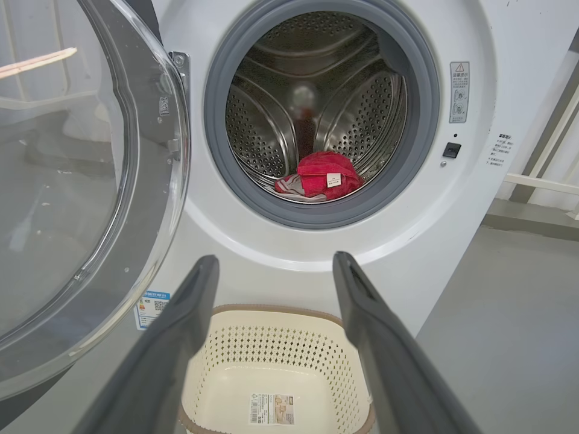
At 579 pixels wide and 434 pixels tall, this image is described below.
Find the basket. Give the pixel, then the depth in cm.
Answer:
(272, 350), 54.8 cm

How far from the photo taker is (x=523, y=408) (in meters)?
0.558

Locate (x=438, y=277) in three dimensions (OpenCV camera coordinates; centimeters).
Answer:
(25.8, 10.5, 51.3)

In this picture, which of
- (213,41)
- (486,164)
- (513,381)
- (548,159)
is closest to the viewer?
(213,41)

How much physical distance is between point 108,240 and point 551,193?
1654 mm

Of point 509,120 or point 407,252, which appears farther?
point 407,252

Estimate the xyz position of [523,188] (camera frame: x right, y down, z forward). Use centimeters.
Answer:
(104.9, -12.8, 130.2)

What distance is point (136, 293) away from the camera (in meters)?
0.241

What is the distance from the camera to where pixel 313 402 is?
0.506 m

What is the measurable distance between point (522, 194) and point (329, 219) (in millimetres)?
1324

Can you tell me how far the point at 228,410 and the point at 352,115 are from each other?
639 mm

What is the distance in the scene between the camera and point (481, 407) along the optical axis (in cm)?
54.7

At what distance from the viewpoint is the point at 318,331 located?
1.733ft

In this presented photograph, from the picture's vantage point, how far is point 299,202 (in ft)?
1.669

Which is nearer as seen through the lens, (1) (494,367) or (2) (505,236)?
(1) (494,367)

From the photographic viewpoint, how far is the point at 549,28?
1.073ft

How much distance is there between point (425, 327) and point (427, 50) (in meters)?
0.607

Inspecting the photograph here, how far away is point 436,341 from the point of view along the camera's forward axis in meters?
0.674
